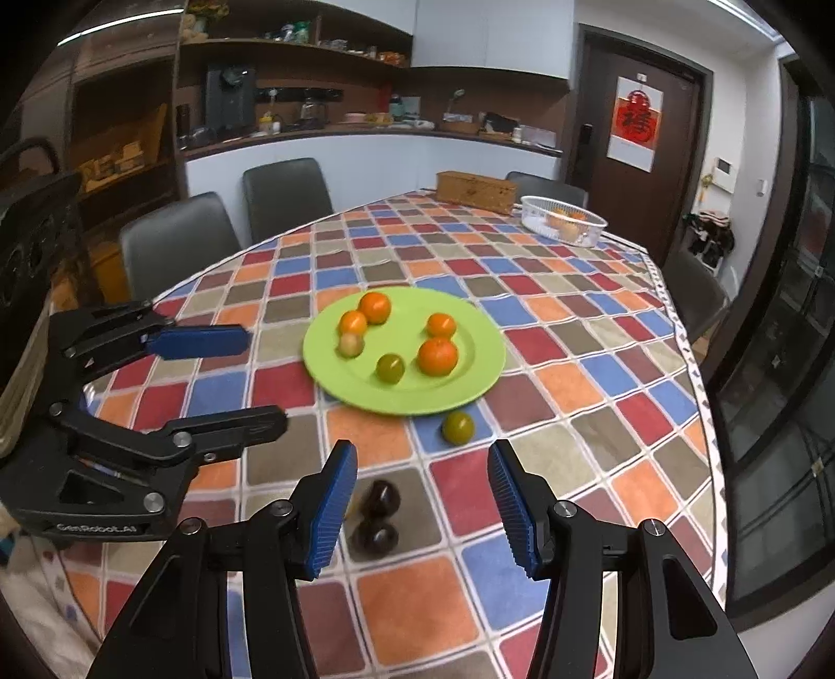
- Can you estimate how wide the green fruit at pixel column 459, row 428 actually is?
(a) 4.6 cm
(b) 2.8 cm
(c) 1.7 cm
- (b)
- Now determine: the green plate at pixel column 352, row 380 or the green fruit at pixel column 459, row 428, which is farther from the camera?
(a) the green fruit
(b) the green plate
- (b)
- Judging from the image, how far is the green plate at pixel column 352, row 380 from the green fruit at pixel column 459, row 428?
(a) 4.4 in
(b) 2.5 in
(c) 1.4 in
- (a)
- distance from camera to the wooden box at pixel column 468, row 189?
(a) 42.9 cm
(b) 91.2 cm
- (b)
